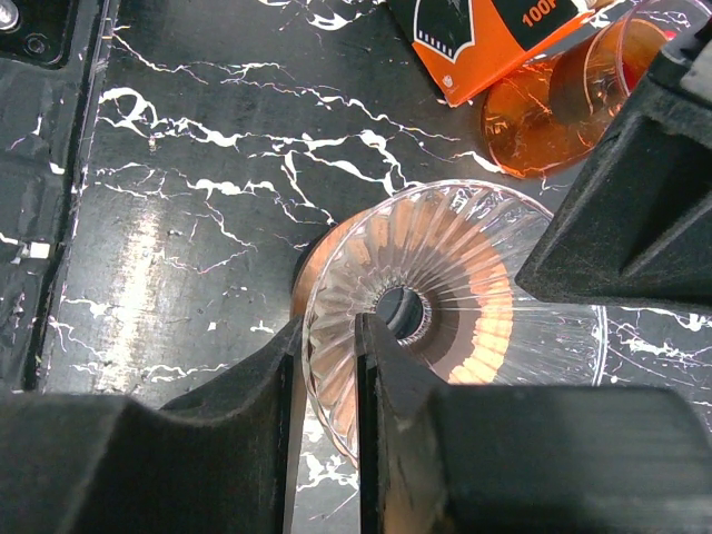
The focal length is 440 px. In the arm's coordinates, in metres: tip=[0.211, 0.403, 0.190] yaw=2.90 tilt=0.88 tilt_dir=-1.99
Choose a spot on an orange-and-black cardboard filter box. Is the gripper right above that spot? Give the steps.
Orange-and-black cardboard filter box: at (471, 41)
Spot straight below the gripper: (324, 314)
Offset right in the picture ~ 0.107 m
Offset up in the picture ~ 0.160 m
Picture right, in the arm's axes = (cos(yaw), sin(yaw)) = (cos(2.90), sin(2.90)) = (-0.971, 0.239)
Picture up, in the arm's axes = (-sin(yaw), cos(yaw)) = (-0.239, -0.971)
Move = offset right * picture right + offset up * picture up = 0.107 * (-0.971, 0.239) + 0.160 * (-0.239, -0.971) = (-0.142, -0.130) m
Target = tip + move = (0.211, 0.403) + (-0.142, -0.130) = (0.069, 0.273) m
Distance to move = sqrt((-0.142)**2 + (-0.130)**2) = 0.193 m
Lined up (within 0.02 m)? 0.193 >= 0.02, so no
